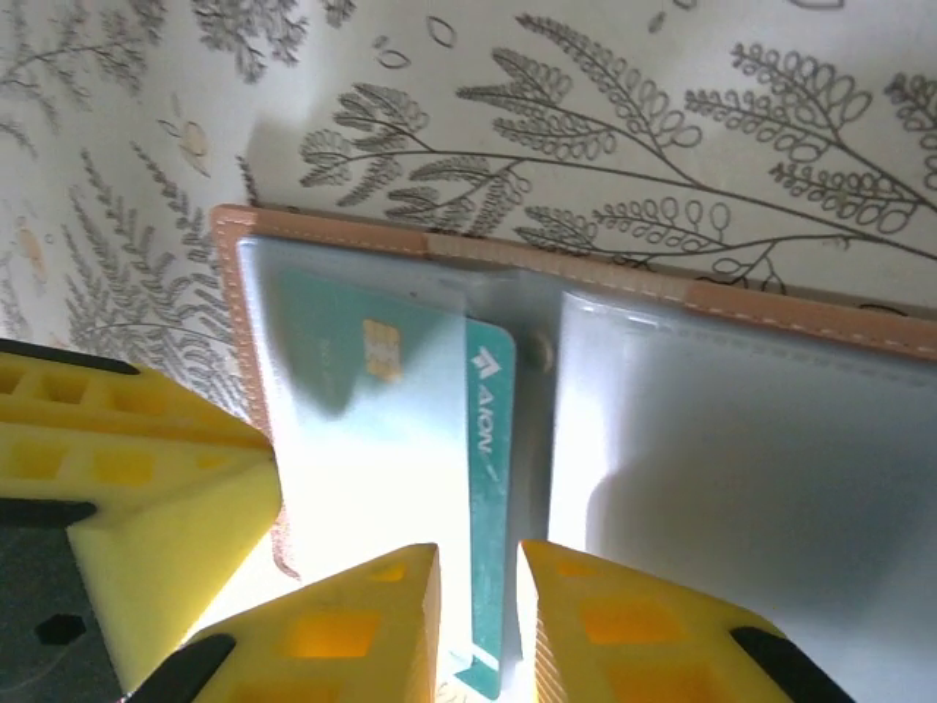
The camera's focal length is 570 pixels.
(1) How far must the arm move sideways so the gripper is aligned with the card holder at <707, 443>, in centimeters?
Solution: Probably 3.1 cm right.
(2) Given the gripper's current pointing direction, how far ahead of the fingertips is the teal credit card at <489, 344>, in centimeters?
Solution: I'd say 0.9 cm.
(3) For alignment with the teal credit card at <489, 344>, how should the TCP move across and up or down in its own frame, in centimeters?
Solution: The gripper should go 0.1 cm right and 3.6 cm up.
